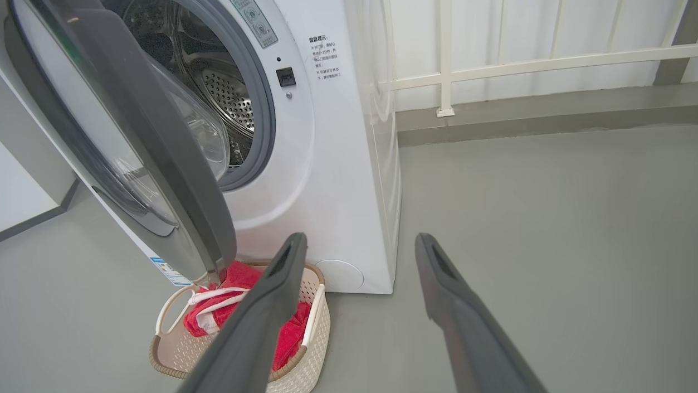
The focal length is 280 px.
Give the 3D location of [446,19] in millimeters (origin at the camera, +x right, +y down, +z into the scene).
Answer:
(364, -663, 1055)

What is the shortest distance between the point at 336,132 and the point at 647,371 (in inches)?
23.77

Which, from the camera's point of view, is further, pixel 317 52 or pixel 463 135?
pixel 463 135

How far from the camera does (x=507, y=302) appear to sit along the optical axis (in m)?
0.525

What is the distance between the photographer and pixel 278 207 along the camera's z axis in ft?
1.647

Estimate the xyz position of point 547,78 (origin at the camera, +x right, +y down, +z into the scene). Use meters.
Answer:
(0.854, -0.511, 1.184)

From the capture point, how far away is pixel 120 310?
726 mm

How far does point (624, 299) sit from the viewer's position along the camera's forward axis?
0.477 meters

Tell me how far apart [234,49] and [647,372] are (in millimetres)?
769

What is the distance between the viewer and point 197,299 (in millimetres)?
501

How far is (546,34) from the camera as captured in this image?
3.436 ft

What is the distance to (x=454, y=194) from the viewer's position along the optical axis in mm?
868

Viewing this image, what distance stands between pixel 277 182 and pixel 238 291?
0.212m

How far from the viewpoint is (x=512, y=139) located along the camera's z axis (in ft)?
3.607

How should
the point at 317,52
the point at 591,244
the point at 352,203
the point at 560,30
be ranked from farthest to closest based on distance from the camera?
the point at 560,30 → the point at 591,244 → the point at 352,203 → the point at 317,52

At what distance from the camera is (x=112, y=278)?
857mm

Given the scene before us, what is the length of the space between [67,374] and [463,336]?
950mm

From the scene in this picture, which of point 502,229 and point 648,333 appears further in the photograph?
point 502,229

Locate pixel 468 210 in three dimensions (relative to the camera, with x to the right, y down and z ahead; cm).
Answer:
(34.7, 4.3, 78.8)

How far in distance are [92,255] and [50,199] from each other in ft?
2.358

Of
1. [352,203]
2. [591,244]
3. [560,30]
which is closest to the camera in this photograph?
[352,203]

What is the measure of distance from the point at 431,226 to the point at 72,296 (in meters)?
1.148

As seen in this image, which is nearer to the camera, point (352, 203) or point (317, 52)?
point (317, 52)
